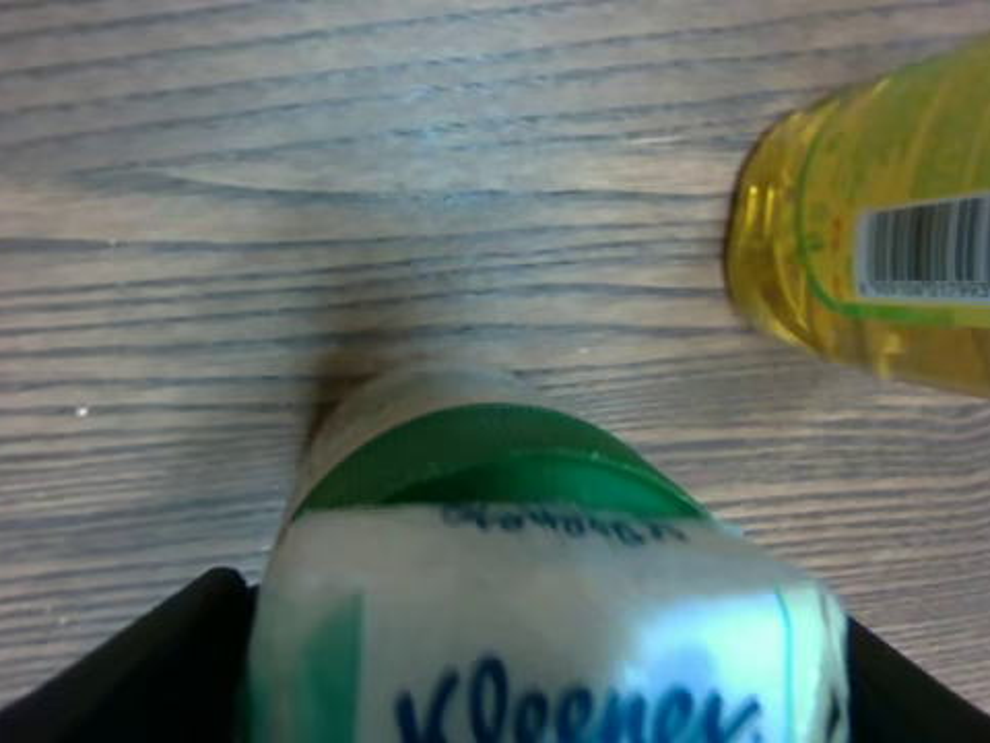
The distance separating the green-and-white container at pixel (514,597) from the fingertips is 4 cm.
